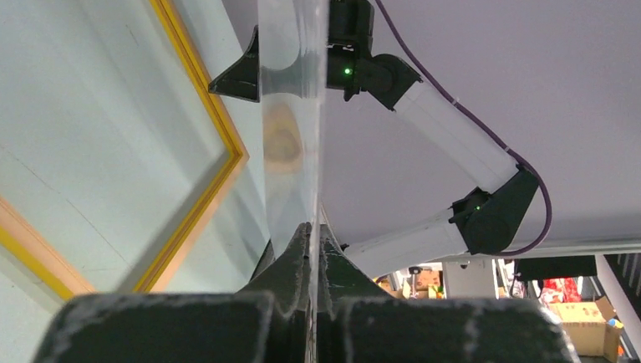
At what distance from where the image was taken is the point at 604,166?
0.73 meters

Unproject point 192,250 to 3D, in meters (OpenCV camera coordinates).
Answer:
(-0.170, 0.092, 0.475)

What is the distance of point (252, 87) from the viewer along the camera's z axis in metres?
0.51

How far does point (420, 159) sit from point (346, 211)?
247 millimetres

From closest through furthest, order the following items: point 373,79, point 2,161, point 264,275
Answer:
point 264,275, point 2,161, point 373,79

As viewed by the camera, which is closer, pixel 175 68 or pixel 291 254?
pixel 291 254

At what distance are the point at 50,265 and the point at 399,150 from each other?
0.68 meters

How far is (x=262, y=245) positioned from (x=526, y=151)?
0.57 metres

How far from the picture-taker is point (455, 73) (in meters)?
0.69

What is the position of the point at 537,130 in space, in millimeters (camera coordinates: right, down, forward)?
(438, -103, 723)

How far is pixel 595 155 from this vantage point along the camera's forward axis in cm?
72.4

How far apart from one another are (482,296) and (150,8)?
48.29 inches

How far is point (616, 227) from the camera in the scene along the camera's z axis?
808mm

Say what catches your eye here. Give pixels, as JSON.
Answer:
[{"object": "clear pane", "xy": [292, 108]}]

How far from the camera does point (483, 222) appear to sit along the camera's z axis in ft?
1.59

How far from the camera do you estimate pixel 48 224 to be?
31.0 cm

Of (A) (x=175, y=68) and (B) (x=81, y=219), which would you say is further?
(A) (x=175, y=68)

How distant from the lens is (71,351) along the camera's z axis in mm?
31
